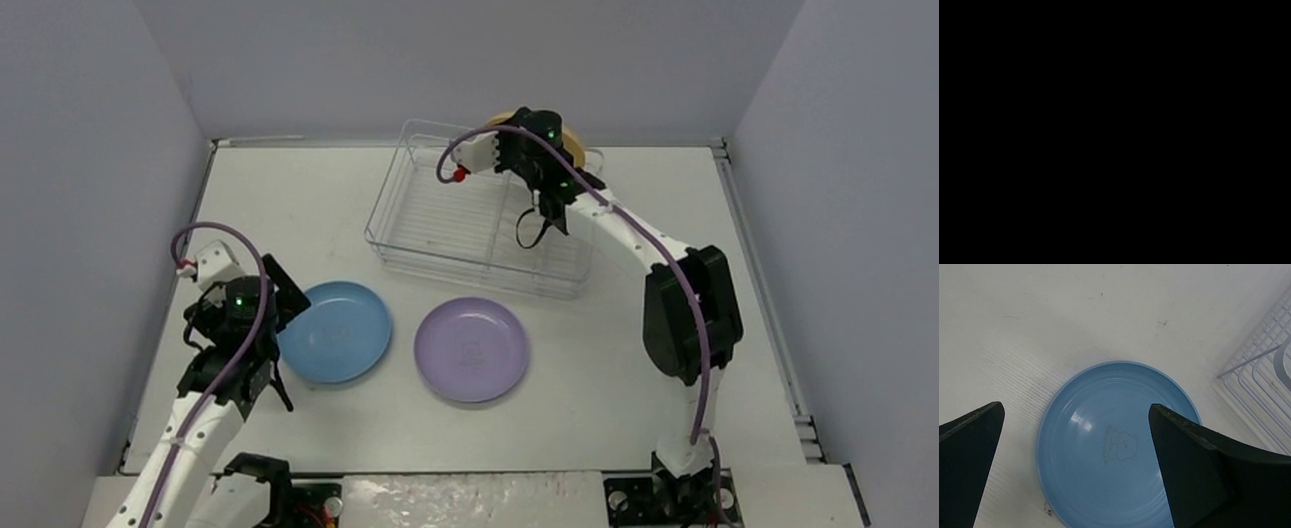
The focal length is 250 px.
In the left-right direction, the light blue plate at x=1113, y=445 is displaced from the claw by 3.8 cm right.
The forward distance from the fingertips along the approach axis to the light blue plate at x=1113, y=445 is 4.1 cm.
